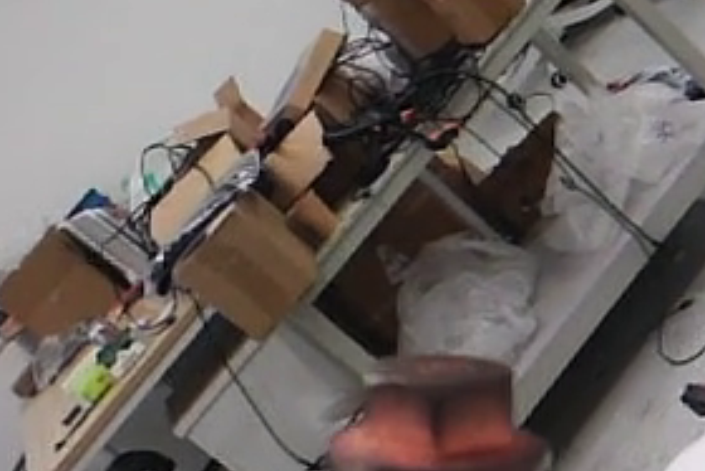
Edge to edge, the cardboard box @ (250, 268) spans 22 cm.
